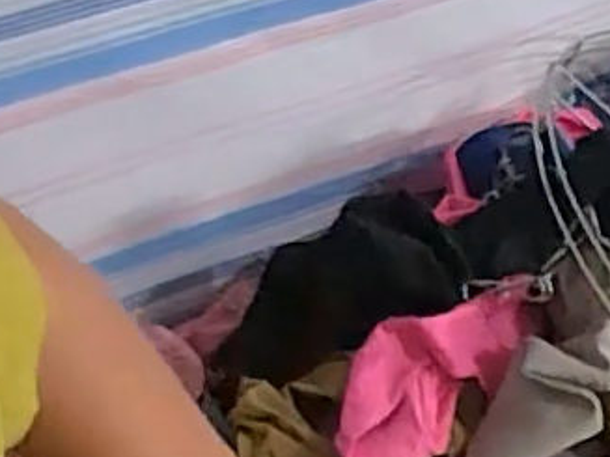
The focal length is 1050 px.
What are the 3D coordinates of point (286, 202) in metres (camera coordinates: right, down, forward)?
(-0.013, -0.018, 0.714)

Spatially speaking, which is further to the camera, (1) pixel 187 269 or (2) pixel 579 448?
(1) pixel 187 269

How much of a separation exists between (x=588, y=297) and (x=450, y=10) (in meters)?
0.214

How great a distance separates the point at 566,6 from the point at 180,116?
0.283 metres

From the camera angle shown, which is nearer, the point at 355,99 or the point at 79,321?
the point at 79,321

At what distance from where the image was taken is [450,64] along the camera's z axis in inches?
27.90

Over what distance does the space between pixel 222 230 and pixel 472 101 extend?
0.642 ft

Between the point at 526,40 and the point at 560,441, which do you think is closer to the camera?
the point at 560,441

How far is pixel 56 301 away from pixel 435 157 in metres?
0.404

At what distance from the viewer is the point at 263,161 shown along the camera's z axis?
2.235 feet

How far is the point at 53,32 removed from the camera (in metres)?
0.560

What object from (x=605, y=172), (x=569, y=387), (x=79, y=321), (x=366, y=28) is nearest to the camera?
(x=79, y=321)

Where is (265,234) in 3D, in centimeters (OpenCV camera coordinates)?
(-2.7, 0.4, 72.5)

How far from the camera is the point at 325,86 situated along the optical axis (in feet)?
2.217

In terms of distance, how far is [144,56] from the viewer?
599mm

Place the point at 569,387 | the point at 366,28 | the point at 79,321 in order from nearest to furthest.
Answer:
1. the point at 79,321
2. the point at 569,387
3. the point at 366,28

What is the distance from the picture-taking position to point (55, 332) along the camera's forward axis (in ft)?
1.311

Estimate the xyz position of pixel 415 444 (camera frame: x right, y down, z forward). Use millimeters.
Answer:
(57, 112, 550)

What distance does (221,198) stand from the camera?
683 millimetres

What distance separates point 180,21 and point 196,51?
0.024m

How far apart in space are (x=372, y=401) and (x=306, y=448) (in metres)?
0.047

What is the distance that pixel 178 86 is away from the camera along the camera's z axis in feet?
2.040

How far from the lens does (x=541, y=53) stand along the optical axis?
2.416ft
